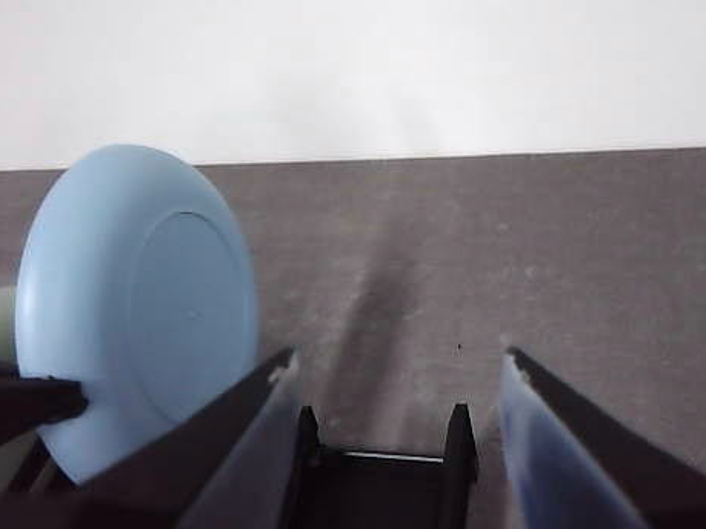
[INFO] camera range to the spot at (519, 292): 631 mm
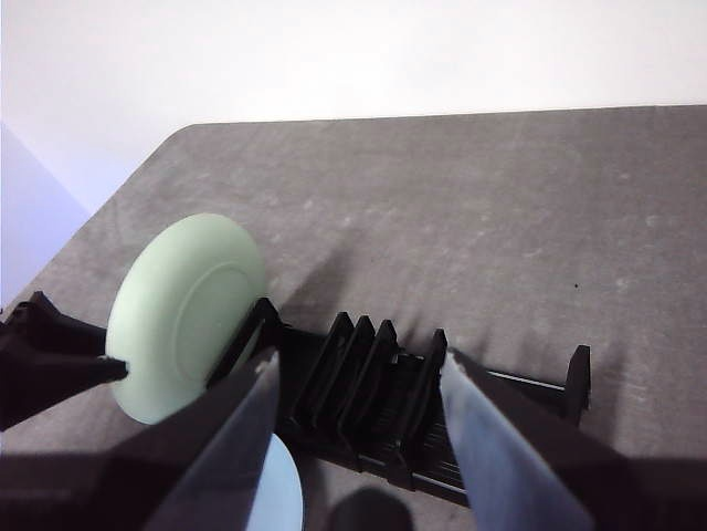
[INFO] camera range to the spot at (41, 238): 1339 mm
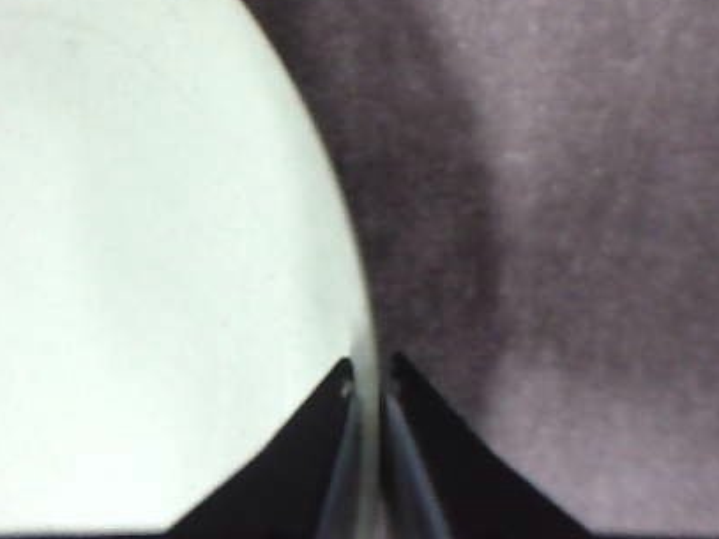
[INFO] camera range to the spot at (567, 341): 142 mm
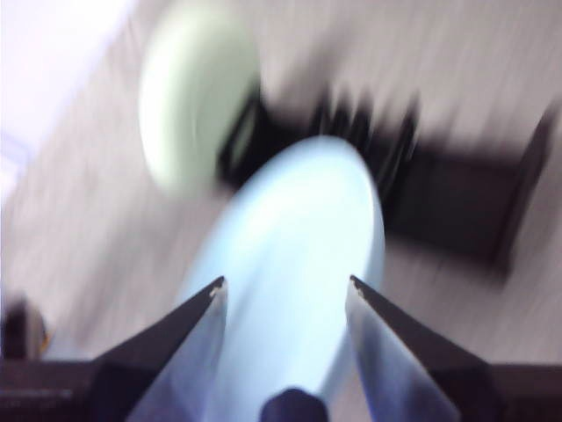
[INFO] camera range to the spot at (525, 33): 457 mm
